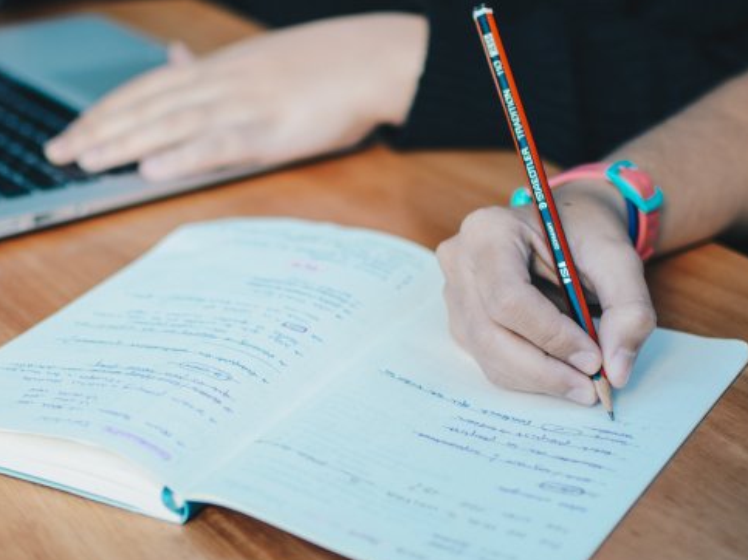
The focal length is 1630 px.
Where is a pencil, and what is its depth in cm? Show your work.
Location: (538, 184)
Edge pixels: (479, 5), (612, 416)
Apparent span = sqrt((612 - 479)^2 + (416 - 5)^2) = 432 px
Actual span: about 15.2 cm
Depth = focal length * actual span / apparent span = 1630 * 15.2 / 432 = 57.4 cm
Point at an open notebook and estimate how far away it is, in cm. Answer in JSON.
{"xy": [318, 412], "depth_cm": 57.1}
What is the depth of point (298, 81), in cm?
77.8
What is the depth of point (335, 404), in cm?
57.5
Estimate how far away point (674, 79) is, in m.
0.821
